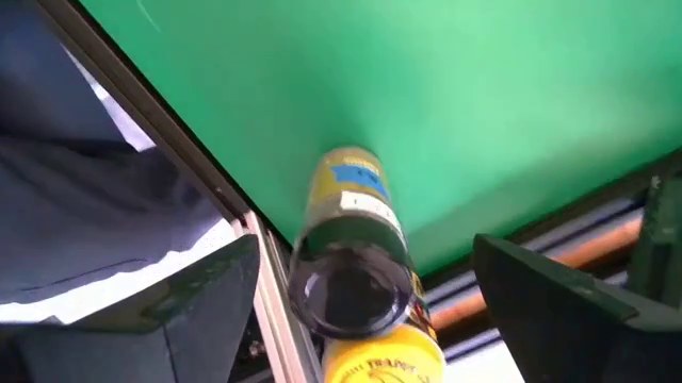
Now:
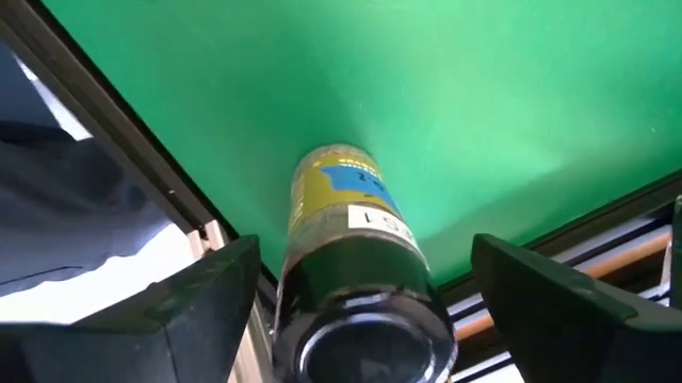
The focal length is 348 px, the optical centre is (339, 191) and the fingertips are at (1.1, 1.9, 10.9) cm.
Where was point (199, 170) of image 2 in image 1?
[237, 168]
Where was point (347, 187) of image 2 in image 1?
[346, 178]
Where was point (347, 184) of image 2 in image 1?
[346, 175]
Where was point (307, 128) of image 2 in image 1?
[322, 132]
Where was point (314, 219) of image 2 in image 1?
[320, 206]
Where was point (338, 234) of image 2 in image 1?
[333, 214]
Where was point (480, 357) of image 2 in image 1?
[471, 332]
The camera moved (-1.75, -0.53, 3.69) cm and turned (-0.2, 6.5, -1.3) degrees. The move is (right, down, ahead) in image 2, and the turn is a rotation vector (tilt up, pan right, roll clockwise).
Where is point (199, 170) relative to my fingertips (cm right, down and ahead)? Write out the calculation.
Match in image 1: (237, 168)
Lens distortion: small
Corrected for the turn = (237, 168) rotated by (0.2, -6.5, 1.3) degrees = (193, 163)
Parallax in y = 163 − 170 = -7 px, too small to triangulate
Depth by eye ≈ 16.5 cm
Right of the camera = (x − centre x) × depth ÷ focal length = (199 − 339) × 16.5 ÷ 348 = -6.6 cm
Down from the camera = (y − centre y) × depth ÷ focal length = (170 − 191) × 16.5 ÷ 348 = -1.0 cm
Offset = (right, down, depth) − fingertips = (-6.6, -1.0, 16.5) − (1.1, 1.9, 10.9) = (-7.7, -2.9, 5.6) cm
Would the fingertips close on that exact spot? no
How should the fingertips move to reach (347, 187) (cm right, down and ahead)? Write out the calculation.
Match in image 1: (346, 178)
Lens distortion: small
Corrected for the turn = (346, 178) rotated by (0.2, -6.5, 1.3) degrees = (307, 176)
Parallax in x = 307 − 347 = -40 px
Pixels from centre = 307 − 339 = -32 px
Depth = (focal length × move right − pixels from centre × move ahead) ÷ parallax = (348 × (-1.75) − (-32) × 3.69) ÷ (-40) = (-609 − (-118.08)) ÷ (-40) = -490.92 ÷ (-40) = 12.3 cm
Right of the camera = (x − centre x) × depth ÷ focal length = (347 − 339) × 12.3 ÷ 348 = 0.3 cm
Down from the camera = (y − centre y) × depth ÷ focal length = (187 − 191) × 12.3 ÷ 348 = -0.1 cm
Offset = (right, down, depth) − fingertips = (0.3, -0.1, 12.3) − (1.1, 1.9, 10.9) = (-0.8, -2.0, 1.4) cm
Would the fingertips close on that exact spot? no
